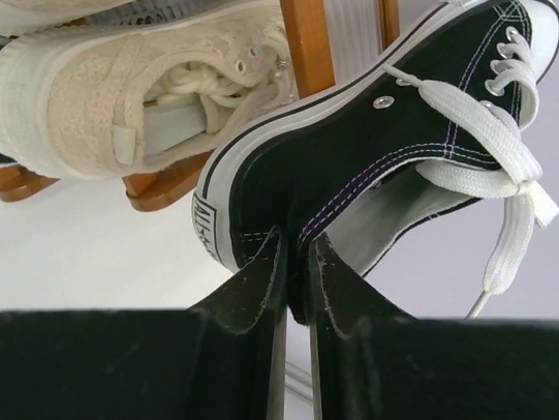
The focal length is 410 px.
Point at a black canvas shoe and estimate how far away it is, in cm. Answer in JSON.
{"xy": [386, 151], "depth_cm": 14.7}
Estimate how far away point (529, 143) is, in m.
0.320
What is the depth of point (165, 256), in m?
0.504
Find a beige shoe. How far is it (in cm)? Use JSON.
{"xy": [90, 103], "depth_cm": 17.5}
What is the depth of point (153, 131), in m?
0.210
